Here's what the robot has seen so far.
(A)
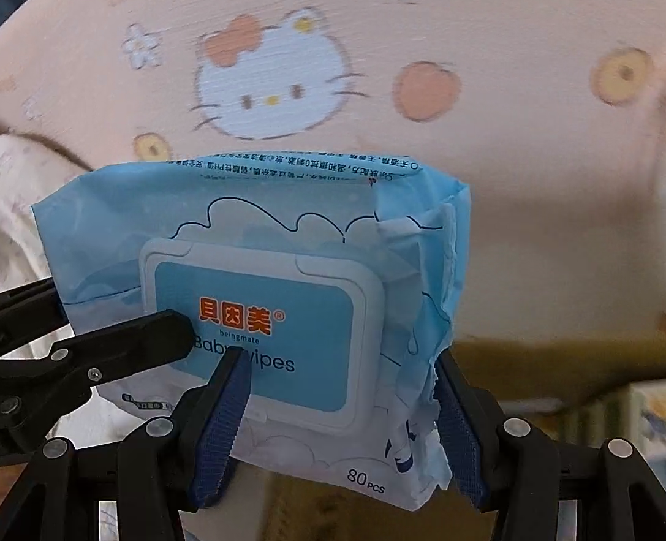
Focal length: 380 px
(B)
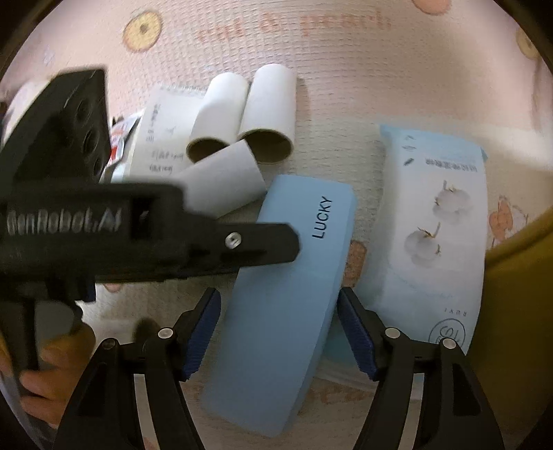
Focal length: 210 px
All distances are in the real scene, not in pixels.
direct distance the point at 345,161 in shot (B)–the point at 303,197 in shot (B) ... 4.2 cm
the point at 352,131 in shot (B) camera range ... 13.2 cm
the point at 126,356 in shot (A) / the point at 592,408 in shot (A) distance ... 36.9 cm
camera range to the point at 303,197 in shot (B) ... 11.9 cm
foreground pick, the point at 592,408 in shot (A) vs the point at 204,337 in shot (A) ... The point at 204,337 in shot (A)
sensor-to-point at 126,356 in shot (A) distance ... 12.5 cm
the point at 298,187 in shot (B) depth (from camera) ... 12.3 cm
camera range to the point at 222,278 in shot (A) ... 12.4 cm
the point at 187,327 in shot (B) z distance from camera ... 8.2 cm
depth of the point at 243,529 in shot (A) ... 33.8 cm
